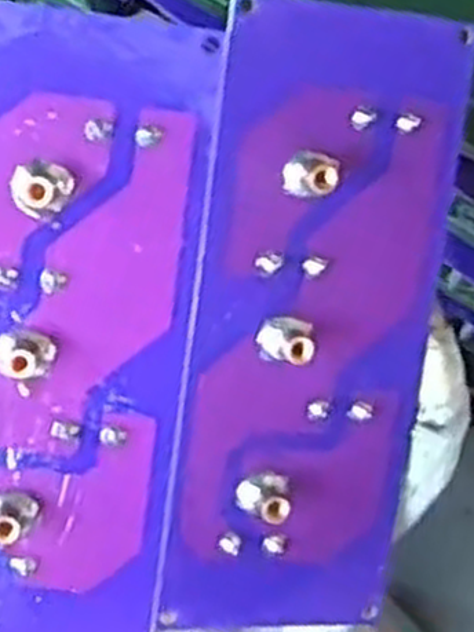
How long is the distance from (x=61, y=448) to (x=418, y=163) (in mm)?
97

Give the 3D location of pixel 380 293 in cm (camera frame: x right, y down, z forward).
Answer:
(3.1, -0.5, 23.9)

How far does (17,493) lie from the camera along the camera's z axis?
0.776 feet

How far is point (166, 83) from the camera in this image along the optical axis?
0.709ft

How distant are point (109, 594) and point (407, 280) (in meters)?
0.09

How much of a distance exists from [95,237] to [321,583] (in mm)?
95

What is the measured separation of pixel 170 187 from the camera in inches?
8.73

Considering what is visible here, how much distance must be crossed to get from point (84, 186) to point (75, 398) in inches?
1.77

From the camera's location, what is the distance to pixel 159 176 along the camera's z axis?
0.22 m

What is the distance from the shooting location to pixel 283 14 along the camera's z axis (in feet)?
0.71

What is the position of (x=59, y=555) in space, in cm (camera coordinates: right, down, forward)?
(-3.8, 5.2, 24.1)

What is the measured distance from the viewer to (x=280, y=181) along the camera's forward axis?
22.5cm

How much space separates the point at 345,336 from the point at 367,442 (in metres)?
0.03

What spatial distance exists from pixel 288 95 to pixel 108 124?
37 mm

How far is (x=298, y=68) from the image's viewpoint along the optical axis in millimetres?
219

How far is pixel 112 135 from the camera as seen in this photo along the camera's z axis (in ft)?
0.72

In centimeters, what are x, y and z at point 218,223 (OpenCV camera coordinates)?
(-0.4, -1.9, 22.5)

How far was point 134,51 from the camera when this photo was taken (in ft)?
0.70
